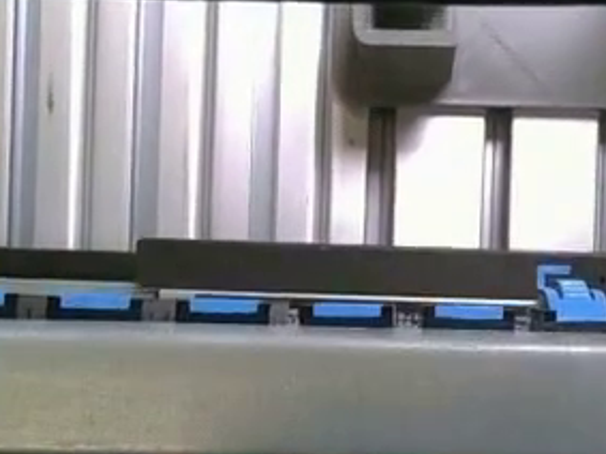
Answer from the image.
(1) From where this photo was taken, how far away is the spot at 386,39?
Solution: 24.9 cm.
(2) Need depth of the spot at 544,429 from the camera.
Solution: 11.2 cm.
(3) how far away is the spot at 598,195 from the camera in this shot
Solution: 28.0 cm.
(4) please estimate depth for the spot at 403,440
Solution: 11.5 cm.
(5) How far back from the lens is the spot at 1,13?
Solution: 31.1 cm.
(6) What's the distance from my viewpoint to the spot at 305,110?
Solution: 29.5 cm.
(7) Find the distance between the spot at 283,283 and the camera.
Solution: 27.7 cm.
